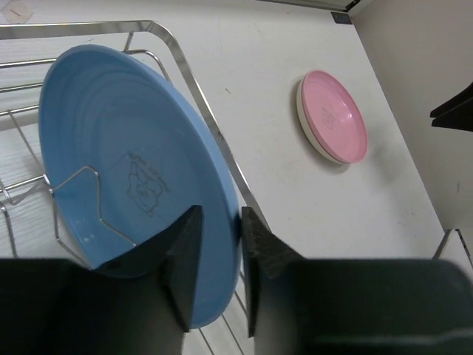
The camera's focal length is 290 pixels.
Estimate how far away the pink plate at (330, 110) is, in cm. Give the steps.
Real span ≈ 20.0 cm
Edge pixels: (309, 72), (357, 161)
Span in pixels = √((357 - 309)² + (161 - 72)²) = 101 px
Depth = focal length × real span / span in pixels = 290 × 20.0 / 101 = 57.4 cm
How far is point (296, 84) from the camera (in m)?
0.57
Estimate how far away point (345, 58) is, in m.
0.73
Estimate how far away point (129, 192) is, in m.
0.20
